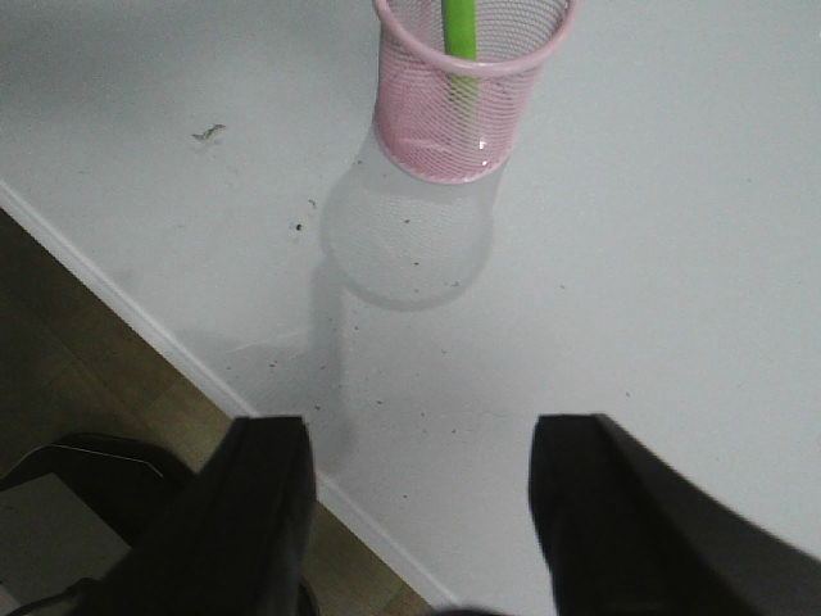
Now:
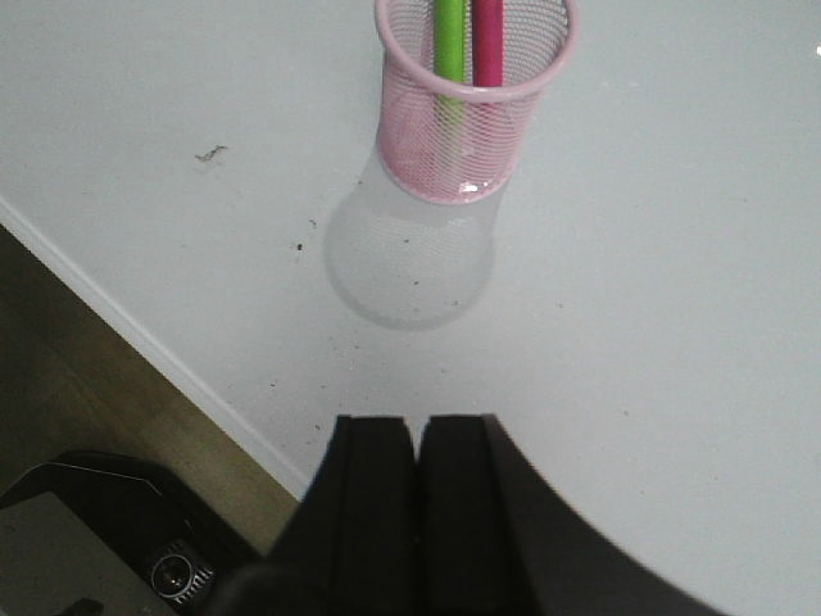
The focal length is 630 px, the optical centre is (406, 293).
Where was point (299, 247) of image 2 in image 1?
[298, 227]
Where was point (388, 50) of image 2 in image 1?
[384, 24]
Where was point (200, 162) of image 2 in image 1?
[198, 141]
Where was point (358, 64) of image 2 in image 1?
[356, 41]
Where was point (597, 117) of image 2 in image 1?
[598, 94]
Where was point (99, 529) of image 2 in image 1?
[102, 510]
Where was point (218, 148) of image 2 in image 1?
[216, 126]
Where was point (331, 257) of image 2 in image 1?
[330, 237]
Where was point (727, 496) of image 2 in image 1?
[727, 474]
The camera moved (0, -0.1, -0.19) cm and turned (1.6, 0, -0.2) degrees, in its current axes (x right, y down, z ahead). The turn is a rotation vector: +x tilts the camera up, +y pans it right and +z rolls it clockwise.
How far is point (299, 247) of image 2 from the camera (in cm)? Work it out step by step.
Same point in image 1: (298, 227)
Lens distortion: small
Without the rotation = (298, 227) rotated by (-1.6, 0, 0.2) degrees = (298, 244)
Parallax in y = 244 - 247 = -3 px, too small to triangulate
Depth ≈ 33.9 cm
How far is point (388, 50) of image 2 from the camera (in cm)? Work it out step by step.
Same point in image 1: (384, 24)
Lens distortion: small
Without the rotation = (384, 24) rotated by (-1.6, 0, 0.2) degrees = (385, 44)
Parallax in y = 44 - 50 = -6 px, too small to triangulate
Depth ≈ 26.7 cm
